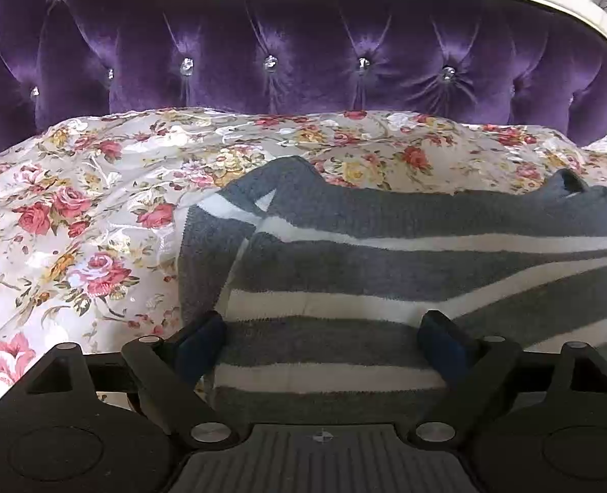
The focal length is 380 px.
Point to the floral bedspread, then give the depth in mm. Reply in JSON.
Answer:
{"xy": [45, 239], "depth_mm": 176}

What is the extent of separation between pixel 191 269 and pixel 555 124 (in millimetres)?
439

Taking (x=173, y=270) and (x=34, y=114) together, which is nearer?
(x=173, y=270)

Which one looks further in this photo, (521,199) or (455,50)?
(455,50)

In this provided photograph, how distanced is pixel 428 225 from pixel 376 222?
1.07 inches

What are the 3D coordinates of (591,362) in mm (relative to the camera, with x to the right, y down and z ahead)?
(71, 30, 71)

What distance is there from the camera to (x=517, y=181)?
10.38 inches

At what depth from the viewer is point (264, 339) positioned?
5.33 inches

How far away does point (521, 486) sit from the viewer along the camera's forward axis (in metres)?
0.041

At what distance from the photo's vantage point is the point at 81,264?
0.165 meters

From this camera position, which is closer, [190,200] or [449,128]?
[190,200]

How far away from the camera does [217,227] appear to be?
18.3 centimetres

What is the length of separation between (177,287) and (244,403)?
0.069m

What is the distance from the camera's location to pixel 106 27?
1.016 ft

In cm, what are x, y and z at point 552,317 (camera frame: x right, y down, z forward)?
(10.4, 3.1, 13.3)

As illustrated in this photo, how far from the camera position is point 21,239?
0.170 meters

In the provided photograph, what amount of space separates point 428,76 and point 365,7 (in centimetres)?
9.6

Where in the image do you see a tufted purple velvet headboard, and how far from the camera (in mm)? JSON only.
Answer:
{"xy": [275, 62], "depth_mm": 350}

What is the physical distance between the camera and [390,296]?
5.95 inches
